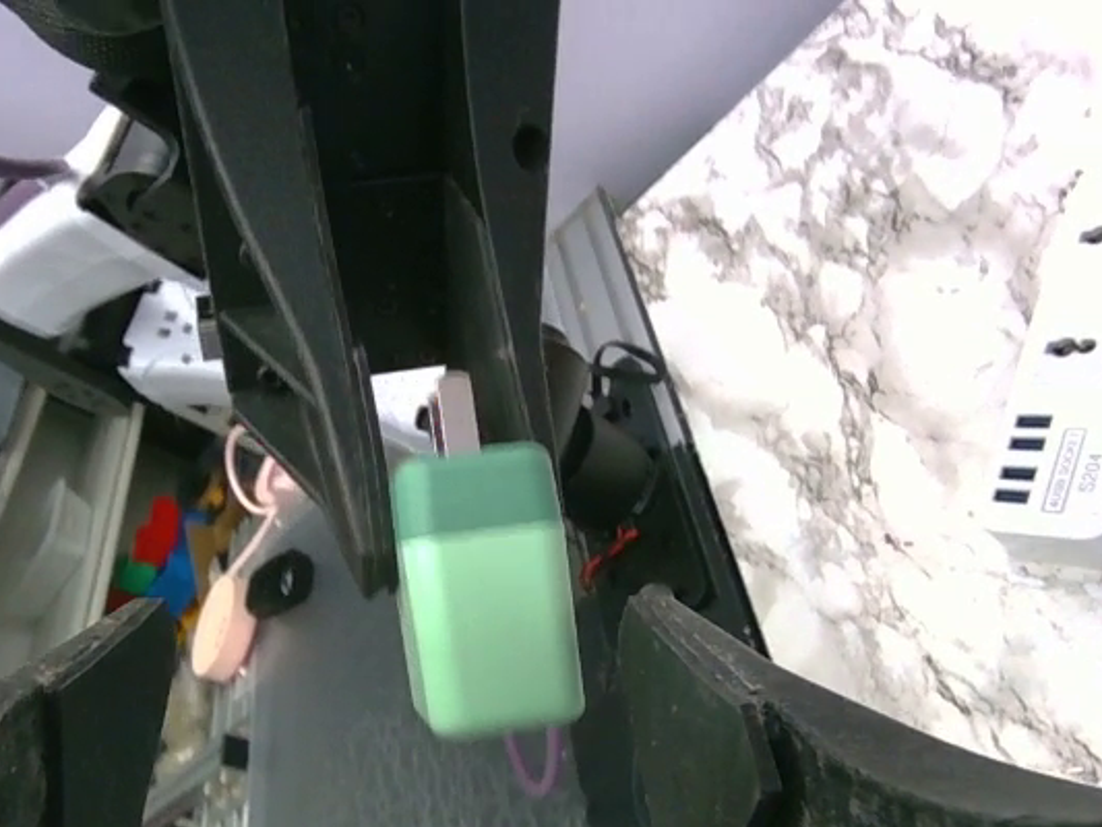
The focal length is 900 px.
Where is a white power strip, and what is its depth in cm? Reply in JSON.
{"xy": [1096, 373], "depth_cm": 33.0}
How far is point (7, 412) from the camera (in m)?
2.36
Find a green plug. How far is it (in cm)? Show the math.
Position in the image: (488, 590)
Edge pixels: (465, 451), (505, 733)
Size in pixels = √((505 − 465)² + (733 − 451)²) = 285 px
Physical size ≈ 4.5 cm
Distance = focal length × physical size / size in pixels = 900 × 4.5 / 285 = 14.2 cm
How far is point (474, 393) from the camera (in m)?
0.20
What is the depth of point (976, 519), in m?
0.38
